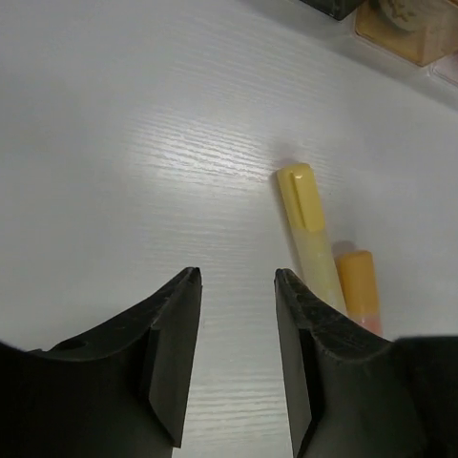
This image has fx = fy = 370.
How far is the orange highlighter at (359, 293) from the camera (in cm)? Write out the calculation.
Actual size ≈ 2.4 cm
Opposite edges: (343, 296), (377, 291)
Size in the image = √((377 - 343)² + (296 - 291)²) = 34 px
Depth = focal length · actual size / size in the image = 370 · 2.4 / 34 = 26.1 cm
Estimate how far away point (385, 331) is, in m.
0.277
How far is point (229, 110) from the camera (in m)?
0.238
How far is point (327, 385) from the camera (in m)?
0.053
